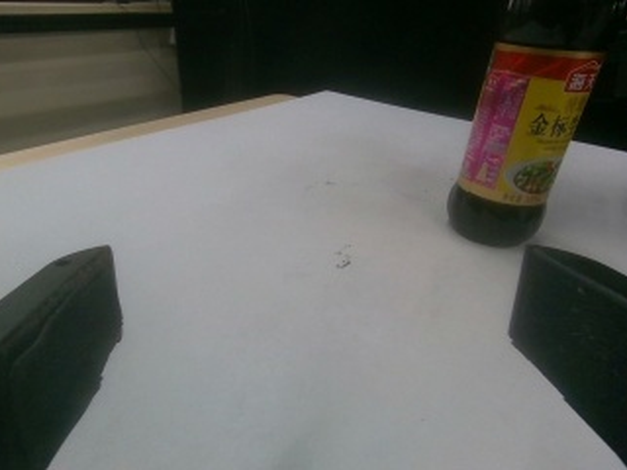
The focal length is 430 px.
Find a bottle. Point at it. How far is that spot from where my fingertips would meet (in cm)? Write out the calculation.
Where the fingertips would meet: at (308, 263), depth ≈ 11.4 cm
Bottle: at (559, 32), depth ≈ 23.6 cm
Ahead = object depth - fingertip depth = 23.6 - 11.4 = 12.2 cm
Right of the fingertips ≈ 15.1 cm
Down from the fingertips ≈ -12.1 cm
Total distance = √(ahead² + right² + down²) = √(12.2² + 15.1² + (-12.1)²) = 22.9 cm
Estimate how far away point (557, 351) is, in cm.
8.2
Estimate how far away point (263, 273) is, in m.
0.268
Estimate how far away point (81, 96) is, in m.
1.596
